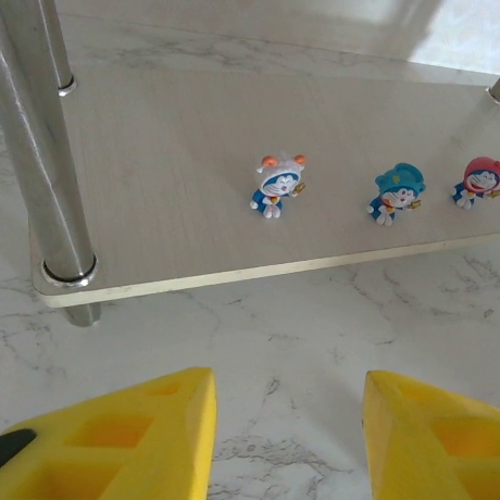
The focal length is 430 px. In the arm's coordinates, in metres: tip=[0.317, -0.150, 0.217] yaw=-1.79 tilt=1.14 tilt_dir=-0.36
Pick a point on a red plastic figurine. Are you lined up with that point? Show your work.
Red plastic figurine: pixel (479, 183)
Spot straight below the gripper: (193, 488)
Offset right in the image ≈ 0.190 m
Offset up in the image ≈ 0.220 m
Image right, in the arm's axes = (cos(yaw), sin(yaw)) = (cos(-1.79), sin(-1.79)) = (-0.217, -0.976)
Image up, in the arm's axes = (-sin(yaw), cos(yaw)) = (0.976, -0.217)
Move = offset right × image right + offset up × image up = 0.190 × (-0.217, -0.976) + 0.220 × (0.976, -0.217) = (0.173, -0.233) m
Goal = tip + move = (0.317, -0.150) + (0.173, -0.233) = (0.490, -0.383) m
Length of the move = √(0.173² + (-0.233)²) = 0.290 m
Lined up (within 0.02 m)? 0.290 ≥ 0.02, so no
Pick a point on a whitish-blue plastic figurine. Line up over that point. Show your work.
Whitish-blue plastic figurine: pixel (279, 187)
Spot straight below the gripper: (193, 488)
Offset right in the image ≈ 0.022 m
Offset up in the image ≈ 0.167 m
Image right, in the arm's axes = (cos(yaw), sin(yaw)) = (cos(-1.79), sin(-1.79)) = (-0.217, -0.976)
Image up, in the arm's axes = (-sin(yaw), cos(yaw)) = (0.976, -0.217)
Move = offset right × image right + offset up × image up = 0.022 × (-0.217, -0.976) + 0.167 × (0.976, -0.217) = (0.158, -0.058) m
Goal = tip + move = (0.317, -0.150) + (0.158, -0.058) = (0.475, -0.208) m
Length of the move = √(0.158² + (-0.058)²) = 0.168 m
Lined up before the move (within 0.02 m)? 0.168 ≥ 0.02, so no
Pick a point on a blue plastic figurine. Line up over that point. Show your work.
Blue plastic figurine: pixel (398, 194)
Spot straight below the gripper: (193, 488)
Offset right in the image ≈ 0.108 m
Offset up in the image ≈ 0.182 m
Image right, in the arm's axes = (cos(yaw), sin(yaw)) = (cos(-1.79), sin(-1.79)) = (-0.217, -0.976)
Image up, in the arm's axes = (-sin(yaw), cos(yaw)) = (0.976, -0.217)
Move = offset right × image right + offset up × image up = 0.108 × (-0.217, -0.976) + 0.182 × (0.976, -0.217) = (0.154, -0.145) m
Goal = tip + move = (0.317, -0.150) + (0.154, -0.145) = (0.471, -0.295) m
Length of the move = √(0.154² + (-0.145)²) = 0.212 m
Lined up before the move (within 0.02 m)? 0.212 ≥ 0.02, so no
